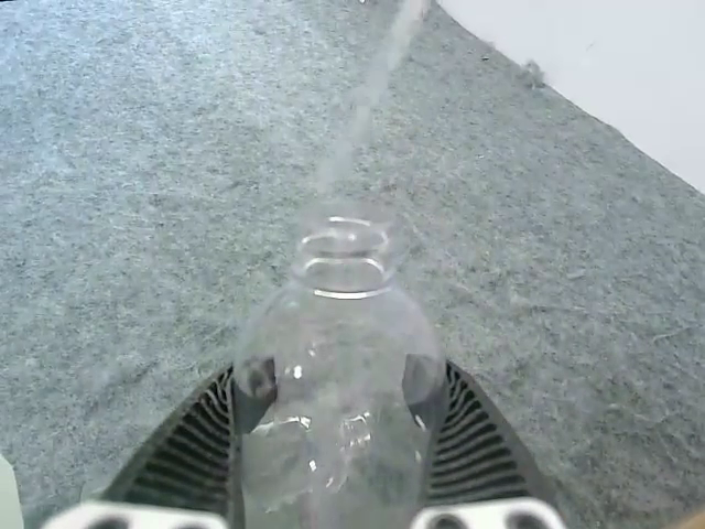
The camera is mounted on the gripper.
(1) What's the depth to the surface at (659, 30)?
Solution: The depth of the surface at (659, 30) is 37.7 cm.
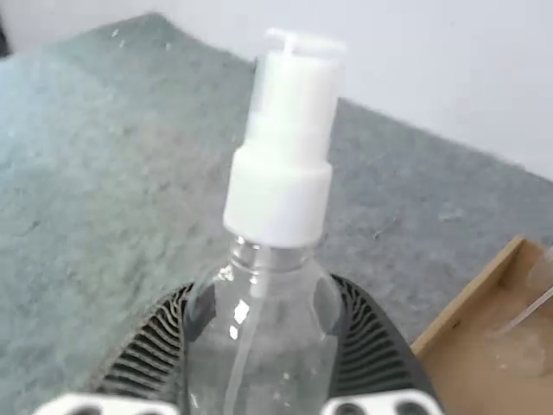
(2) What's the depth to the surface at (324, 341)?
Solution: The depth of the surface at (324, 341) is 10.4 cm.
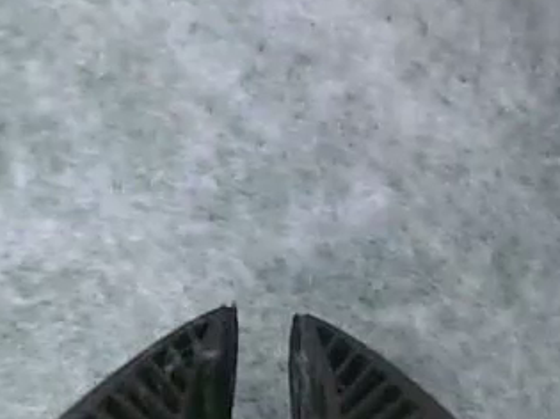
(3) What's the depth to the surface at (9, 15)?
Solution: The depth of the surface at (9, 15) is 14.2 cm.
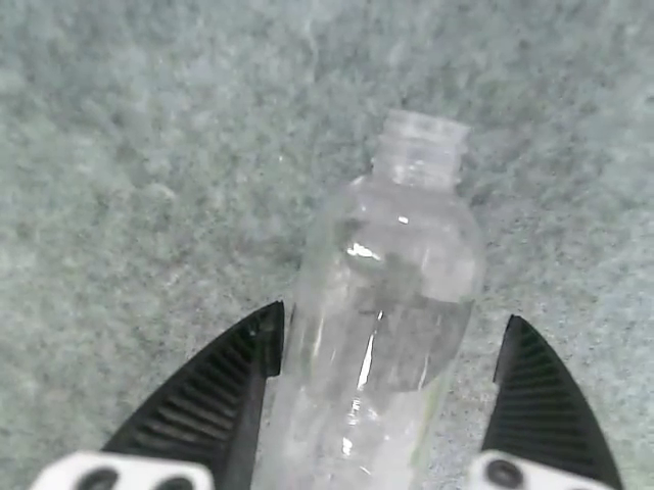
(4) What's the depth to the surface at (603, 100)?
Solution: The depth of the surface at (603, 100) is 12.7 cm.
